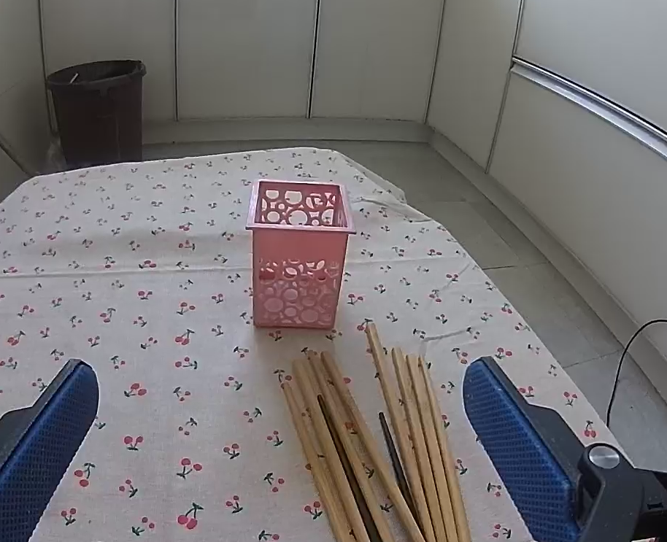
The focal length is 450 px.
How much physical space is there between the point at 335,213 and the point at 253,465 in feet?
0.67

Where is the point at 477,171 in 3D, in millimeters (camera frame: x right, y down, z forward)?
(423, -280, 1241)

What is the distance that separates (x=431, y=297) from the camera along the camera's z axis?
43.0cm

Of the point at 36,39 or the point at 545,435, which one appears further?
the point at 36,39

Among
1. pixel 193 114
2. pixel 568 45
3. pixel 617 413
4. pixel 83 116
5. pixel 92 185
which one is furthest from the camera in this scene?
pixel 193 114

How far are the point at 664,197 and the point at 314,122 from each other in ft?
3.38

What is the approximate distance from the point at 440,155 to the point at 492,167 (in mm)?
339

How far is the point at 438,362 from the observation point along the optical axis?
364mm

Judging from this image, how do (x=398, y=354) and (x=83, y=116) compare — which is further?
(x=83, y=116)

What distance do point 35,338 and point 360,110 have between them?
124.2 centimetres

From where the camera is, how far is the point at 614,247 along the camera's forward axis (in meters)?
0.76

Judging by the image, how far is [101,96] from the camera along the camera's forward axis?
86.2cm

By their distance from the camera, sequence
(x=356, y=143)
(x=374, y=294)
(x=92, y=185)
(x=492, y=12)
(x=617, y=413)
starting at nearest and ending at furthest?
(x=374, y=294) → (x=92, y=185) → (x=617, y=413) → (x=492, y=12) → (x=356, y=143)

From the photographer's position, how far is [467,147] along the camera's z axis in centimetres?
123.2

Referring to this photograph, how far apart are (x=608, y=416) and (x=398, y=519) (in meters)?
0.59

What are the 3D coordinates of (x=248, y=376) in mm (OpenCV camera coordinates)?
(-63, 80, 330)

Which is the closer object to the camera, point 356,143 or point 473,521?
point 473,521

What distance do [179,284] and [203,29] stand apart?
3.211ft

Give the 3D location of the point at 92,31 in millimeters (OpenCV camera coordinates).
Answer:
(-650, -655, 978)

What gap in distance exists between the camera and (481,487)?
272 millimetres

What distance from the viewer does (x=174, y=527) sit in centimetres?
22.5

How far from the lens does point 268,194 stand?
1.215 ft

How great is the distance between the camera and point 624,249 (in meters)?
0.73
